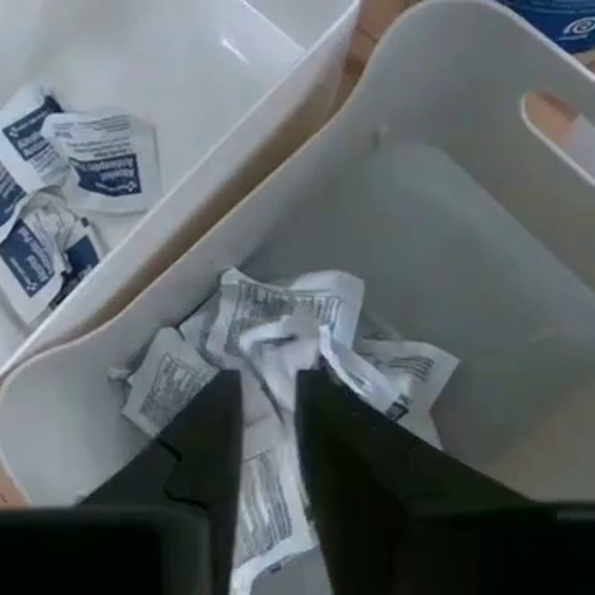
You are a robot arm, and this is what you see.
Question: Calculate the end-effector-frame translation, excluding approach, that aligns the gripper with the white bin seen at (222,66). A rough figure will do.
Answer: 0.01 m to the left and 0.07 m up, then it's aligned.

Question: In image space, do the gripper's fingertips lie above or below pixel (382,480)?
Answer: In the picture, the gripper's fingertips are above pixel (382,480).

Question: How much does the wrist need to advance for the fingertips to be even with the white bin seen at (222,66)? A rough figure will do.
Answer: Roughly 0.17 m ahead of the tips.

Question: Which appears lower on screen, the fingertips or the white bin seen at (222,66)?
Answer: In the photo, the fingertips appear lower than the white bin seen at (222,66).

